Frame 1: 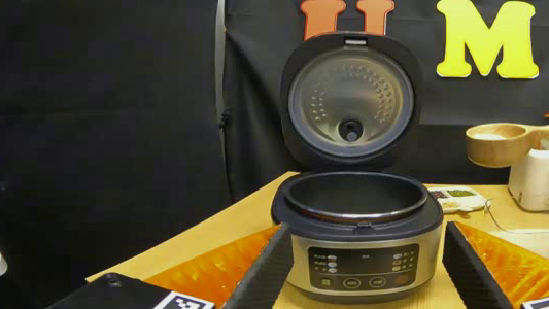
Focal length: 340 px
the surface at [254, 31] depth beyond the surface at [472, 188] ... 25.5 centimeters.
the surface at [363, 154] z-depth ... 52.5 centimeters.
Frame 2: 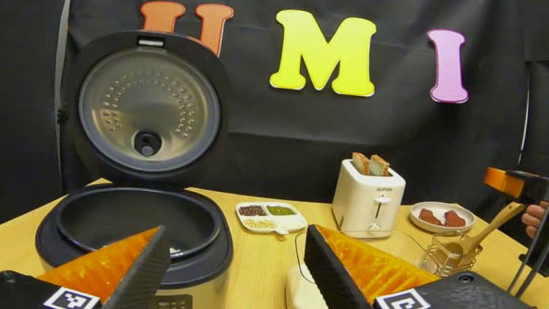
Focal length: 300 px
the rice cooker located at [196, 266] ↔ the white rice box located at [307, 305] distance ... 18.5 centimeters.
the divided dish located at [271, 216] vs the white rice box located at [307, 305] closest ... The white rice box.
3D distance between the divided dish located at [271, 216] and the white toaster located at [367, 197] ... 24.6 centimeters.
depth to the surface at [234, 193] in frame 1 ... 124.4 centimeters.
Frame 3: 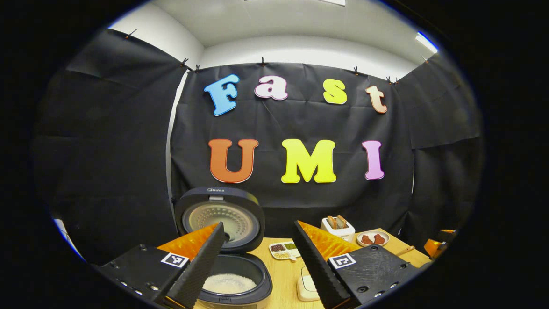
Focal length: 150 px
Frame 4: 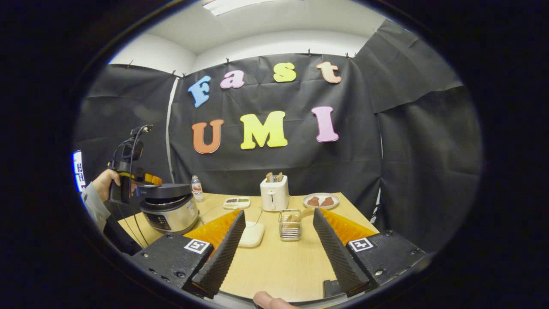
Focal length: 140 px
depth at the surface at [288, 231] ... 38.6 centimeters.
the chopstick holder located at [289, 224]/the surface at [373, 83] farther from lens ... The surface at [373, 83].
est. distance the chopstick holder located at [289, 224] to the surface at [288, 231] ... 3.9 centimeters.
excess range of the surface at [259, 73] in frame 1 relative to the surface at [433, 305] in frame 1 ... 70.2 centimeters.
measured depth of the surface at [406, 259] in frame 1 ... 34.5 centimeters.
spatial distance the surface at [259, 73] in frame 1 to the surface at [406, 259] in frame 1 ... 87.3 centimeters.
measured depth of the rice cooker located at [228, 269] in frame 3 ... 27.1 centimeters.
